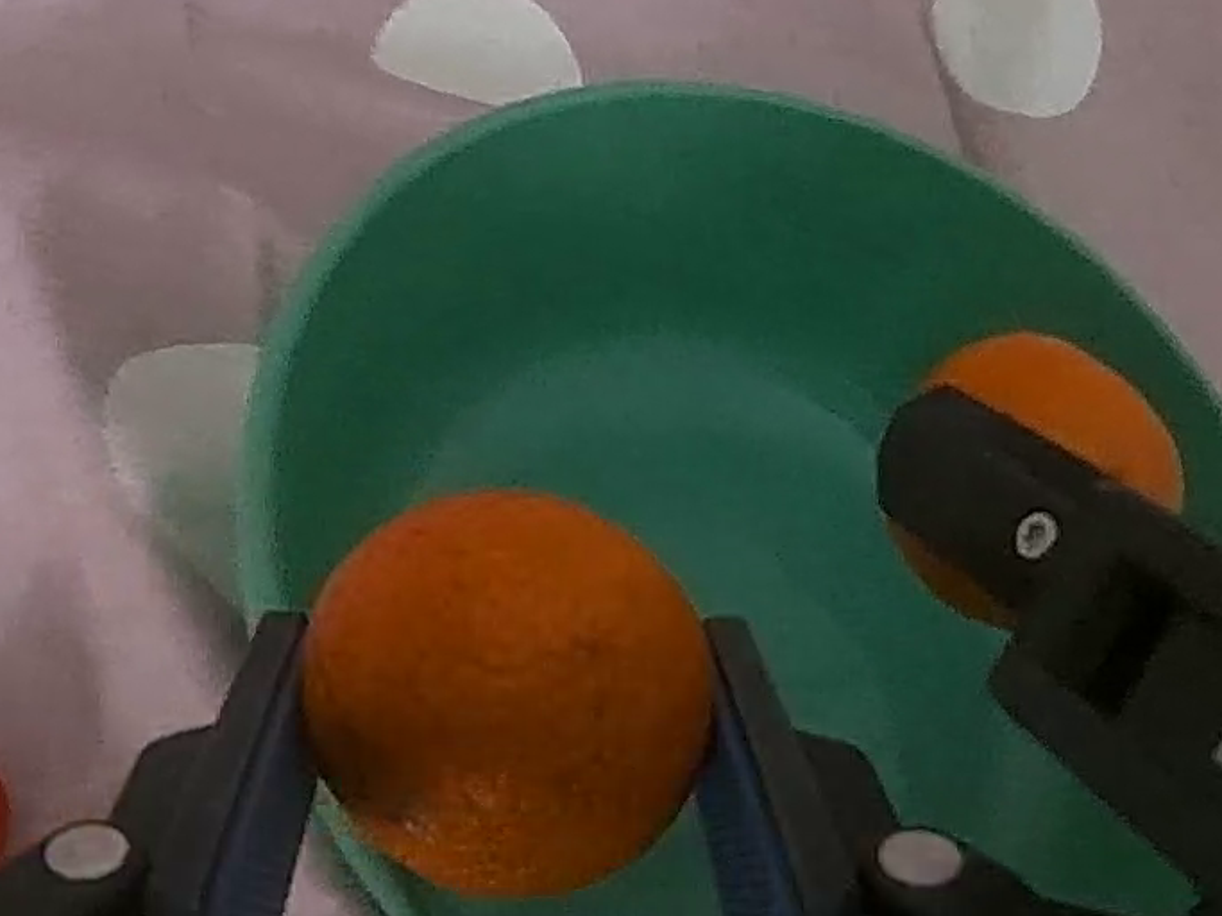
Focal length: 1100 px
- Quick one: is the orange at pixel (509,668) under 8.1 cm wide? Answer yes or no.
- yes
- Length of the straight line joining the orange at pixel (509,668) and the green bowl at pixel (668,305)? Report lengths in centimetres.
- About 17.4 cm.
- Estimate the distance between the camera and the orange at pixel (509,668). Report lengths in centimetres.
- About 9.3 cm from the camera.
